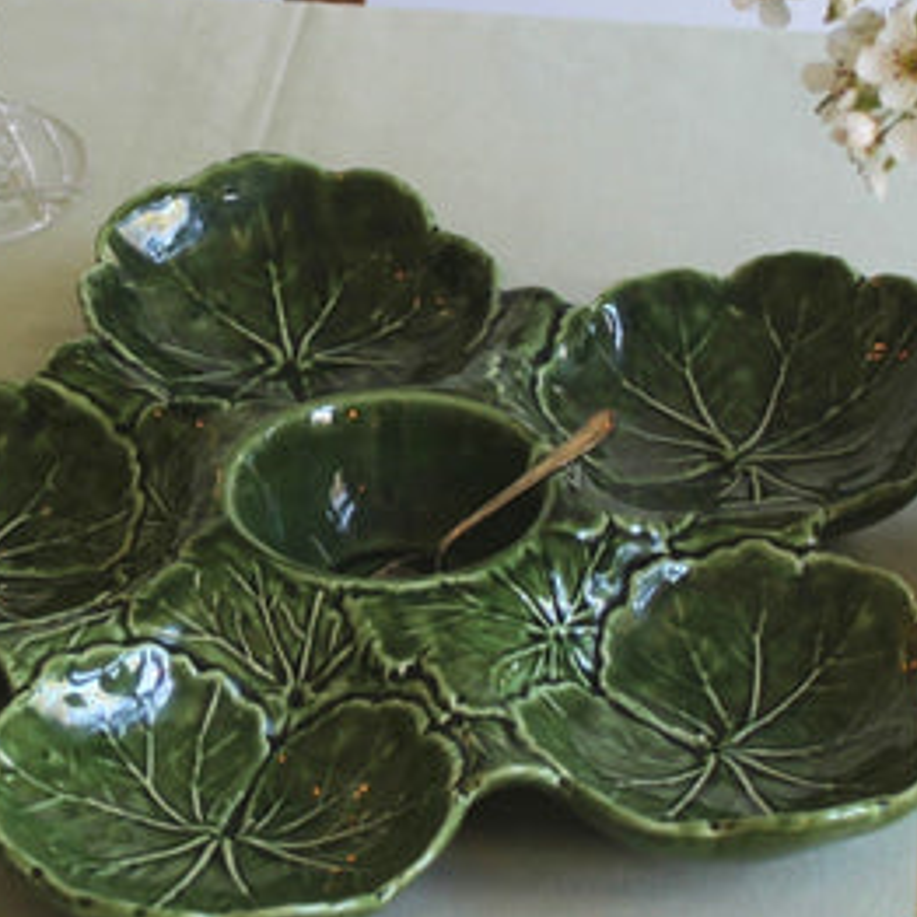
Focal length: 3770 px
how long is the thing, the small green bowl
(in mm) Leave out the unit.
101
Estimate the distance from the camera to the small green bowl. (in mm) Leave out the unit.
1188
